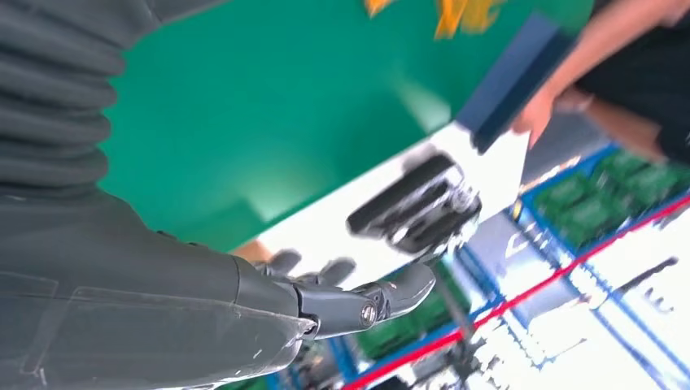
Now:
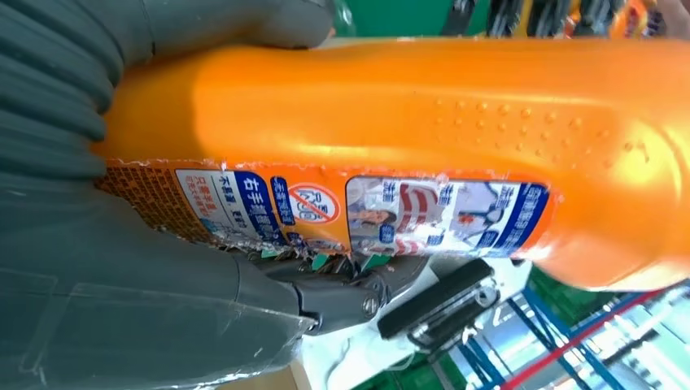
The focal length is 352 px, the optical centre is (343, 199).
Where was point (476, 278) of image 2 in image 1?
[438, 168]
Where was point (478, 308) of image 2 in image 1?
[459, 216]
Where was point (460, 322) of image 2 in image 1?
[443, 230]
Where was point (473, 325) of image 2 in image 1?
[459, 232]
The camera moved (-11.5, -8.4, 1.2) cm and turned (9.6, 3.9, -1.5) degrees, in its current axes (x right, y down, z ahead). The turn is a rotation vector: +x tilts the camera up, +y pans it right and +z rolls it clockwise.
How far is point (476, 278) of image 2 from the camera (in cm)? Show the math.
In image 1: (438, 168)
Lens distortion: small
Without the rotation = (438, 168) rotated by (-9.6, -3.9, 1.5) degrees = (413, 229)
Disparity in x = 413 - 476 = -63 px
Pixels from centre = 413 - 343 = 70 px
Depth = (focal length × move right - pixels from centre × move ahead) / disparity = (352 × (-11.5) - 70 × 1.2) / (-63) = (-4048 - 84) / (-63) = -4132 / (-63) = 65.6 cm
